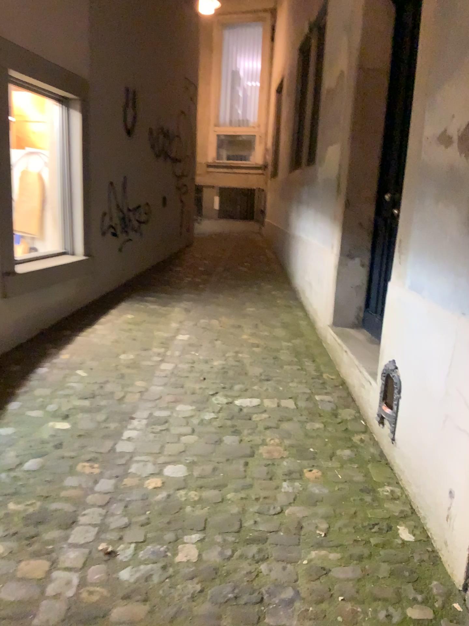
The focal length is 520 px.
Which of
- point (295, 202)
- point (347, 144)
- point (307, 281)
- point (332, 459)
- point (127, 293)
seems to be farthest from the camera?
point (295, 202)

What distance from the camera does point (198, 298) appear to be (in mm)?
4539

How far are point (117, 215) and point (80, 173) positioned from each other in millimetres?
770

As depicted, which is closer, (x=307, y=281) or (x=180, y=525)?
(x=180, y=525)

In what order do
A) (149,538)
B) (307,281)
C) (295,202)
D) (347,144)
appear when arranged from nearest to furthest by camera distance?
(149,538), (347,144), (307,281), (295,202)

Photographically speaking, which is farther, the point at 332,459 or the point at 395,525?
the point at 332,459

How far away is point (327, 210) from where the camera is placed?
3.67 meters

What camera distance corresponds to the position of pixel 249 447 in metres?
2.29

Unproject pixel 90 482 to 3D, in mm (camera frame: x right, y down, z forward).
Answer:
(-555, 681, 2020)

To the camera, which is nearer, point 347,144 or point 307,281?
point 347,144

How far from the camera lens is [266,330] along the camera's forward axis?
12.4 ft

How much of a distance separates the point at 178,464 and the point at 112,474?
10.5 inches

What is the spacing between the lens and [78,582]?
5.10 ft

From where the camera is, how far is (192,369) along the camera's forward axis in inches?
121

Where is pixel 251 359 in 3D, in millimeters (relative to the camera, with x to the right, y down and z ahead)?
(112, 332, 3242)

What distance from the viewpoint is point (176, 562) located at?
1.64m

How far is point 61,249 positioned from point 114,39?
1.85 meters

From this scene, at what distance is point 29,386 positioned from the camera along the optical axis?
273cm

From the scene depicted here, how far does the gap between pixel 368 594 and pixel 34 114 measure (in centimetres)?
397

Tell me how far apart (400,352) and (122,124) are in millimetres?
3567

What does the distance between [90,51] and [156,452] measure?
318 cm

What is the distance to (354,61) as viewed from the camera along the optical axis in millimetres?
3154

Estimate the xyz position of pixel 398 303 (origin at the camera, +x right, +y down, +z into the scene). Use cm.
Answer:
(68, -1, 215)
